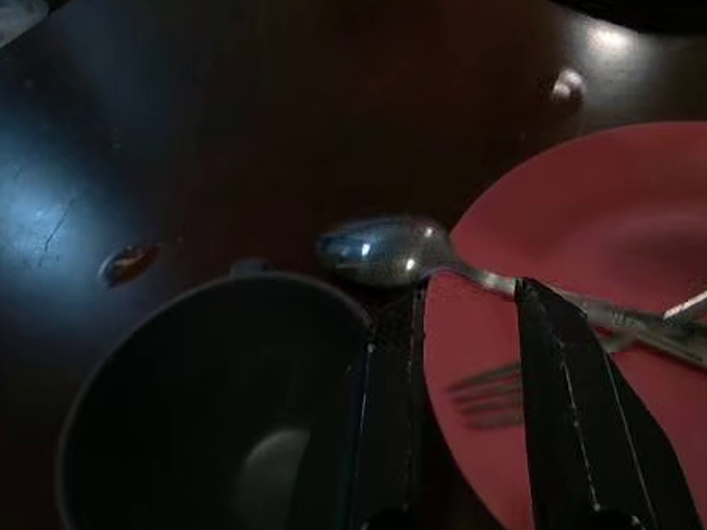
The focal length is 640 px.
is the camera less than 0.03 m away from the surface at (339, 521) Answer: No
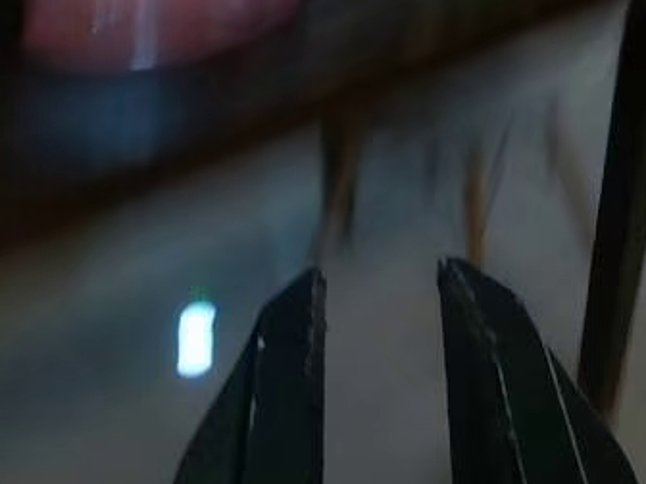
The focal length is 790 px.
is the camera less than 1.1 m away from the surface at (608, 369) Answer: Yes
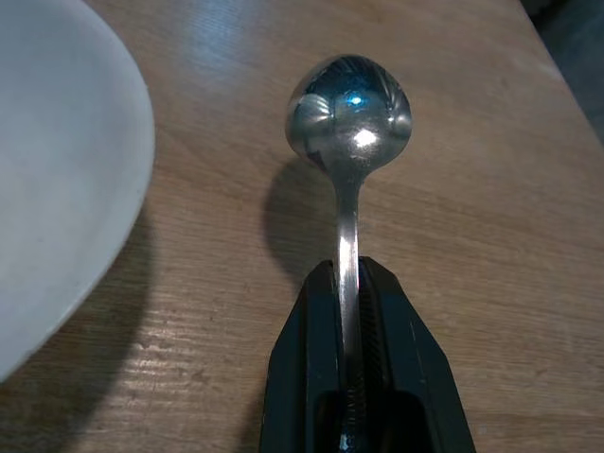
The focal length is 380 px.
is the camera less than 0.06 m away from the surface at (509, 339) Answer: No
